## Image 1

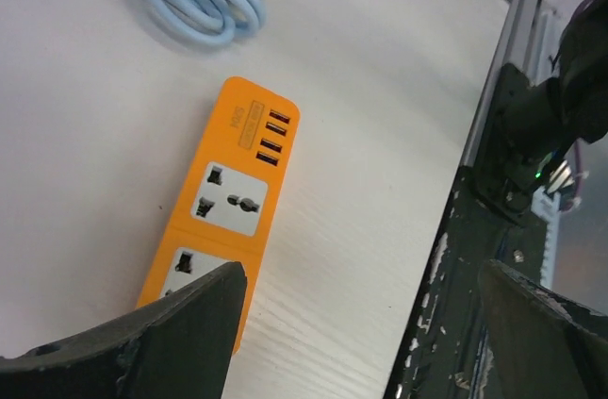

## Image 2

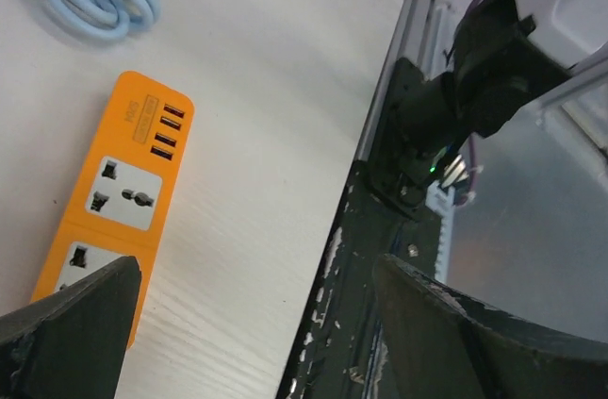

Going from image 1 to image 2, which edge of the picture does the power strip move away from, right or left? Right.
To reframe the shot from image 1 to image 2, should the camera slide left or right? Right.
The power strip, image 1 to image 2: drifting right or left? Left.
